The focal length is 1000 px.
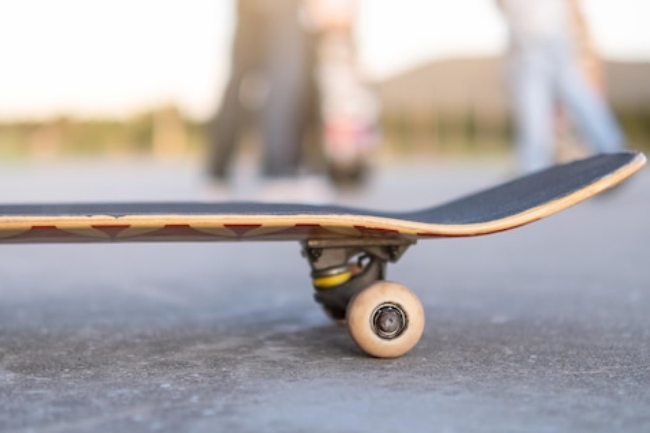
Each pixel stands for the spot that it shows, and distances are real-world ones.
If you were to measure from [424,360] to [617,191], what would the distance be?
5328 millimetres

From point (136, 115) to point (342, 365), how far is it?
22489 millimetres

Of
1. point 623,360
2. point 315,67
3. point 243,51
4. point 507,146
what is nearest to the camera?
point 623,360

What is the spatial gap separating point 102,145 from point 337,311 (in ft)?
71.0

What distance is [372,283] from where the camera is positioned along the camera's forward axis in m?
1.78

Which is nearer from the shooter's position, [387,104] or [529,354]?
[529,354]

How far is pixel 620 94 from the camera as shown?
2760 cm

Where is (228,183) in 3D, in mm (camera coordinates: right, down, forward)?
(-578, -200, 5966)

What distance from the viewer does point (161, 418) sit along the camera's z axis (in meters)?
1.37

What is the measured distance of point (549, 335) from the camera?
2.07 metres

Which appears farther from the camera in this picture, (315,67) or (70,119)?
(70,119)

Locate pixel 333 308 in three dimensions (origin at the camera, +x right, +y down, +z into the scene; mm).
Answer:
(16, 186, 2017)

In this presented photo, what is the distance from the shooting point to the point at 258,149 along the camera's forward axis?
5.76 meters

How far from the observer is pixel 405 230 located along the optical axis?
1775 millimetres

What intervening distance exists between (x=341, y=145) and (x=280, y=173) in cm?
205

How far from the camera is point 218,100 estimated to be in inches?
231

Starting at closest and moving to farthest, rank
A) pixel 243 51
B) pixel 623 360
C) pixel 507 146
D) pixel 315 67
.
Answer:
pixel 623 360 < pixel 243 51 < pixel 315 67 < pixel 507 146

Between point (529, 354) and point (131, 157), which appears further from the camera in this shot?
point (131, 157)

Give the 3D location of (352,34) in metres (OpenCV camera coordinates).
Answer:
(0.19, -1.26, 6.97)

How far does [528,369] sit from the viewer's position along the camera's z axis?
1.72 meters

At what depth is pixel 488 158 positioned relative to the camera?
19.2 meters

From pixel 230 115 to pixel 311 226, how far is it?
4.16 metres

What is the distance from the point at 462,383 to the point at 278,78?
3.77 meters
